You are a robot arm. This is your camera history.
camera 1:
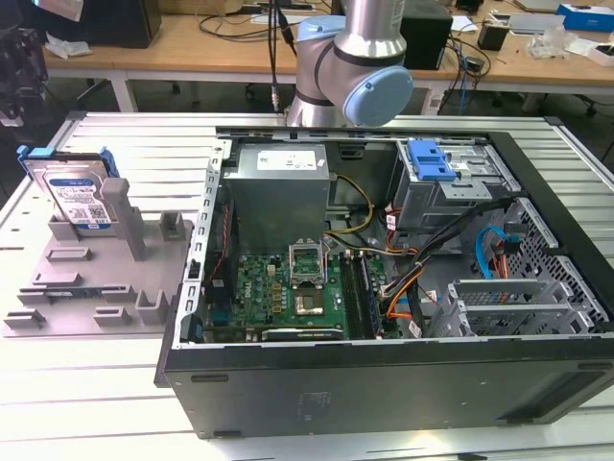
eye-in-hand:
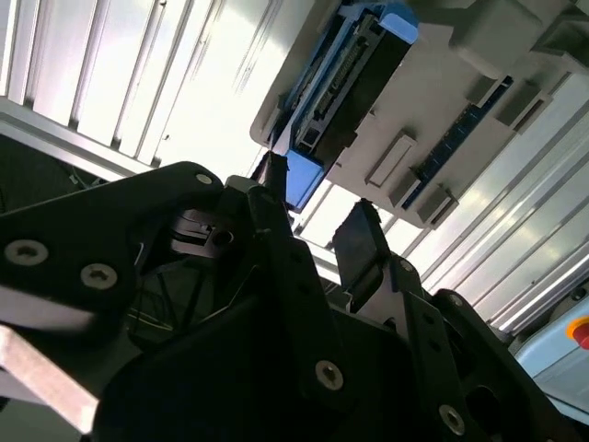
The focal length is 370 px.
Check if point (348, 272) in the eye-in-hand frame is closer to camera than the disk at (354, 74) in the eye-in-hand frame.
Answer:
yes
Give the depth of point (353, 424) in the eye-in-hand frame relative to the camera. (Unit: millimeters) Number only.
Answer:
64
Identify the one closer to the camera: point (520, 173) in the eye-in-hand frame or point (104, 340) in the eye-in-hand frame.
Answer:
point (104, 340) in the eye-in-hand frame
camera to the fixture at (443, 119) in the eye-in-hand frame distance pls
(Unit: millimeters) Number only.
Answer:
320
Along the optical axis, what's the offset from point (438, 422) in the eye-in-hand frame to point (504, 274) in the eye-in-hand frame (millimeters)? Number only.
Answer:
359
